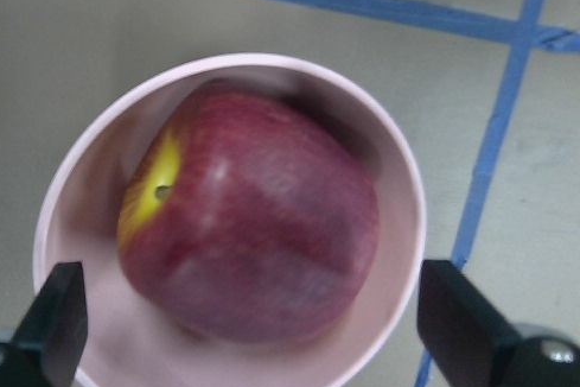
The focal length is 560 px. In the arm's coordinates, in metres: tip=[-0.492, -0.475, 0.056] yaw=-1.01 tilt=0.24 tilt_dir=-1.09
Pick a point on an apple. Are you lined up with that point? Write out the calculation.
Apple: pixel (246, 232)
Going straight down, the gripper lands at: (249, 278)
Offset right in the image ≈ -0.001 m
Offset up in the image ≈ 0.014 m
Image right, in the arm's axes = (cos(yaw), sin(yaw)) = (cos(-1.01), sin(-1.01)) = (0.532, -0.847)
Image up, in the arm's axes = (-sin(yaw), cos(yaw)) = (0.847, 0.532)
Move = offset right · image right + offset up · image up = -0.001 · (0.532, -0.847) + 0.014 · (0.847, 0.532) = (0.011, 0.008) m
Goal = tip + move = (-0.492, -0.475) + (0.011, 0.008) = (-0.481, -0.467) m
Distance to move = √(0.011² + 0.008²) = 0.014 m
Lined up (within 0.02 m)? 0.014 < 0.02, so yes
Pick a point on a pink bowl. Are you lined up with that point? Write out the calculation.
Pink bowl: pixel (167, 378)
Going straight down, the gripper lands at: (249, 278)
Offset right in the image ≈ -0.022 m
Offset up in the image ≈ -0.046 m
Image right, in the arm's axes = (cos(yaw), sin(yaw)) = (cos(-1.01), sin(-1.01)) = (0.532, -0.847)
Image up, in the arm's axes = (-sin(yaw), cos(yaw)) = (0.847, 0.532)
Move = offset right · image right + offset up · image up = -0.022 · (0.532, -0.847) + (-0.046) · (0.847, 0.532) = (-0.051, -0.006) m
Goal = tip + move = (-0.492, -0.475) + (-0.051, -0.006) = (-0.543, -0.481) m
Distance to move = √((-0.051)² + (-0.006)²) = 0.051 m
Lined up (within 0.02 m)? 0.051 ≥ 0.02, so no
